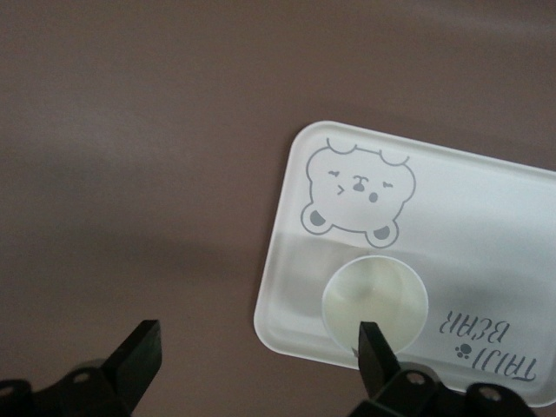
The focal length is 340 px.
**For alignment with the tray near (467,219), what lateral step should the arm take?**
7.4 inches right, roughly.

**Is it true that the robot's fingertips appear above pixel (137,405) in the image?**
Yes.

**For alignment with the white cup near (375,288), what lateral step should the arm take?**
4.0 inches right, roughly.

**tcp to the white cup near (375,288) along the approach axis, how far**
6.2 inches more.

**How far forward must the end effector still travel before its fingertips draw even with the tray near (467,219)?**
Roughly 6.2 inches.

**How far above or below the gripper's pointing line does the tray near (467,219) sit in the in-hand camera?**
The tray near (467,219) is 1.7 inches up.

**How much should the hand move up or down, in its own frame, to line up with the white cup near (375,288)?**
It's 1.0 inches down in the gripper's frame.

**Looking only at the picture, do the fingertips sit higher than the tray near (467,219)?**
No.

